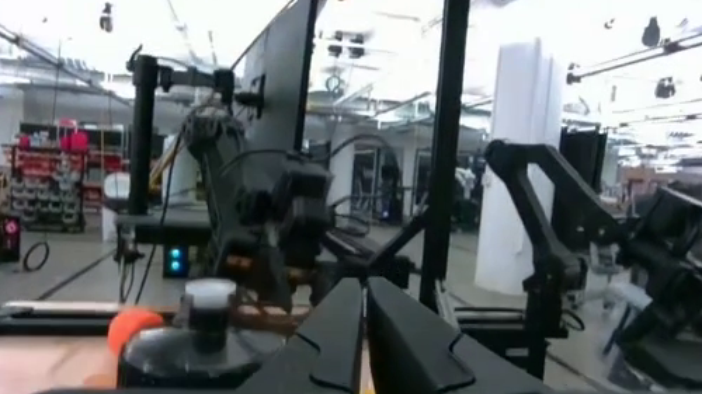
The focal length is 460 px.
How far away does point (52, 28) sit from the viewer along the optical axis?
4.885 m

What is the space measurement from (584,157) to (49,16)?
5907mm

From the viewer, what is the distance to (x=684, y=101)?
472.4cm

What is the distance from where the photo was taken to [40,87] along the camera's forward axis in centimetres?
506.7

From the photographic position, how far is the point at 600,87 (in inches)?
199.34

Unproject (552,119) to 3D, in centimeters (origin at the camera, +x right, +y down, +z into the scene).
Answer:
(197.6, -75.6, 461.9)

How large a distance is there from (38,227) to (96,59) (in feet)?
6.824

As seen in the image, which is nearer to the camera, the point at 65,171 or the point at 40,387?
the point at 40,387

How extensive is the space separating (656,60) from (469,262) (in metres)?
2.766

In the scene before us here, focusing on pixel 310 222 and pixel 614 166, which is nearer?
pixel 310 222

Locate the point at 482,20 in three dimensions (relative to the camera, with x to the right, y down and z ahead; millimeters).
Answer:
(1374, -1860, 4936)

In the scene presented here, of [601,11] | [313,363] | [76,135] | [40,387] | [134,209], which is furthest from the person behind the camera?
[76,135]

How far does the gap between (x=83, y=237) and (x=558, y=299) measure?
5.888 m

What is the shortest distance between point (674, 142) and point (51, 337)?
18.492 ft

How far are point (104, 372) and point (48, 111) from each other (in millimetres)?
5749

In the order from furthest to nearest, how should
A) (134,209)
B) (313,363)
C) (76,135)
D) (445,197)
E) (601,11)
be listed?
1. (76,135)
2. (601,11)
3. (134,209)
4. (445,197)
5. (313,363)

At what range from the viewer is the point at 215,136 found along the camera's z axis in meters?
0.769

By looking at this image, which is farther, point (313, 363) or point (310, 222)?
point (310, 222)

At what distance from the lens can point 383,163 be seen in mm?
5251

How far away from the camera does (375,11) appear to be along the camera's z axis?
526.7 cm

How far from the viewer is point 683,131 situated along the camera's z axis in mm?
4767

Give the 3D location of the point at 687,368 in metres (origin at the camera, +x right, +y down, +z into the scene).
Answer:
(1.098, 0.562, 1.520)

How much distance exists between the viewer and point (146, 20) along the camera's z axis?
16.268ft
